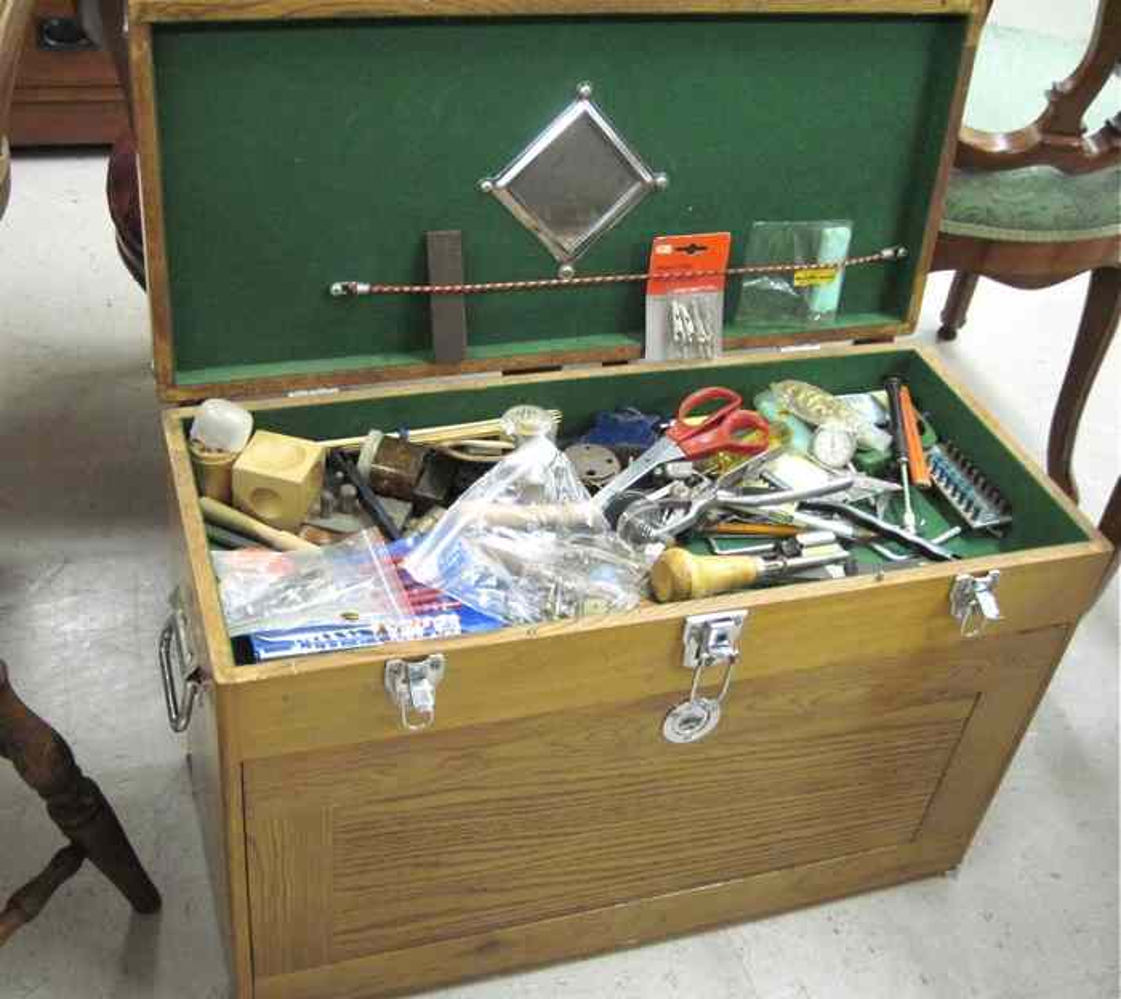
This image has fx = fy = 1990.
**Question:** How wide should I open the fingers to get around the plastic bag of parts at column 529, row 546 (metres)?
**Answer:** 0.14

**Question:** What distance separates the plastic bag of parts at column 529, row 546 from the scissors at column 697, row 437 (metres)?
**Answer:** 0.18

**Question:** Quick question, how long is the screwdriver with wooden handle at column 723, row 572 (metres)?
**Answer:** 0.13

